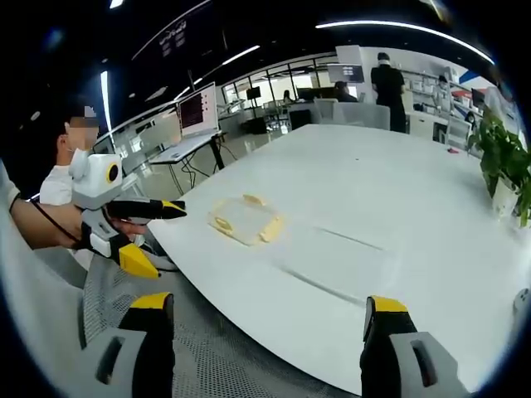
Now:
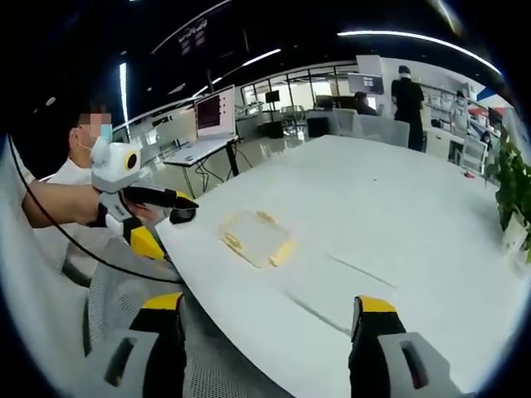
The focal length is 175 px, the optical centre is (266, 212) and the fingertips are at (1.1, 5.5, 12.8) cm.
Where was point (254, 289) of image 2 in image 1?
[246, 266]
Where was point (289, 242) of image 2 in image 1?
[278, 219]
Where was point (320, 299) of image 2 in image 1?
[313, 268]
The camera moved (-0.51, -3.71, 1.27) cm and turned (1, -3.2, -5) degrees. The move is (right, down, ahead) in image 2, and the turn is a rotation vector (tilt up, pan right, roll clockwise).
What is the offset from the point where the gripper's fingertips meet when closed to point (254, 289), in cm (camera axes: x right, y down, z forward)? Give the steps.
Match in image 1: (246, 266)
Lens distortion: too large to triangulate
Estimated depth ≈ 28.0 cm
Right of the camera ≈ -2.1 cm
Down from the camera ≈ 13.3 cm
Offset = (right, down, depth) - fingertips = (-2.1, 13.3, 28.0) - (1.1, 5.5, 12.8) = (-3.2, 7.8, 15.2) cm
Would the fingertips close on that exact spot? no
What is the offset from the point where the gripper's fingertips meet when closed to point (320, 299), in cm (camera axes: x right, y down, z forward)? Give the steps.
Match in image 1: (313, 268)
Lens distortion: too large to triangulate
Estimated depth ≈ 24.0 cm
Right of the camera ≈ 8.4 cm
Down from the camera ≈ 13.7 cm
Offset = (right, down, depth) - fingertips = (8.4, 13.7, 24.0) - (1.1, 5.5, 12.8) = (7.3, 8.2, 11.2) cm
Would the fingertips close on that exact spot? no
